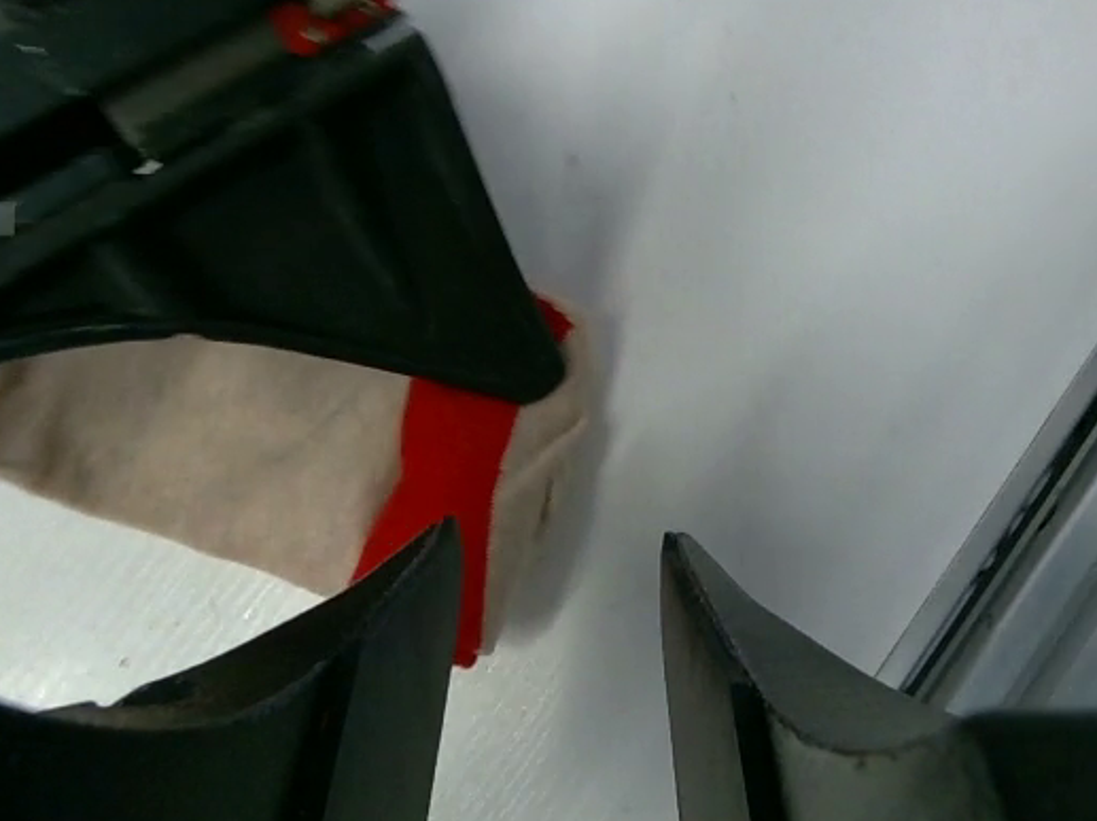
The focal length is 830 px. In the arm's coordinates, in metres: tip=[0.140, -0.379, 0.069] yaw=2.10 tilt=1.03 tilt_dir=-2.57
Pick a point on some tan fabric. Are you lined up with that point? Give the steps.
Tan fabric: at (253, 455)
Going straight down, the gripper lands at: (586, 555)
Gap right in the picture ≈ -0.087 m
Gap up in the picture ≈ 0.025 m
Picture right, in the arm's axes = (cos(yaw), sin(yaw)) = (cos(2.10), sin(2.10)) = (-0.505, 0.863)
Picture up, in the arm's axes = (-sin(yaw), cos(yaw)) = (-0.863, -0.505)
Move = gap right × picture right + gap up × picture up = -0.087 × (-0.505, 0.863) + 0.025 × (-0.863, -0.505) = (0.022, -0.088) m
New position = tip + move = (0.140, -0.379) + (0.022, -0.088) = (0.162, -0.467) m
Distance to move = √(0.022² + (-0.088)²) = 0.091 m
Lined up (within 0.02 m)? 0.091 ≥ 0.02, so no
